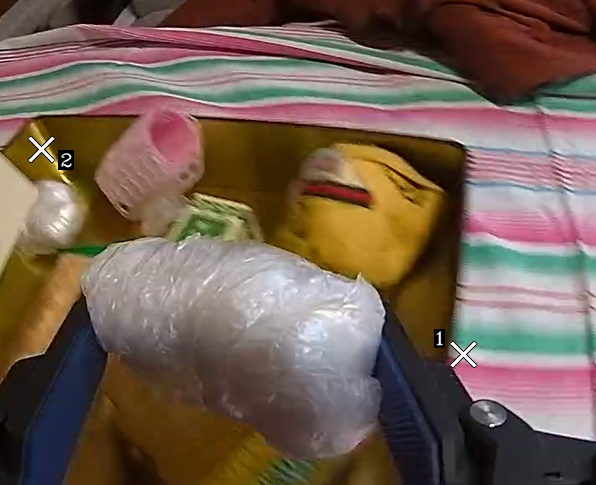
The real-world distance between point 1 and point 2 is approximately 28 centimeters.
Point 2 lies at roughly 31 centimeters from the camera.
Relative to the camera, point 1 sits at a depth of 22 centimeters.
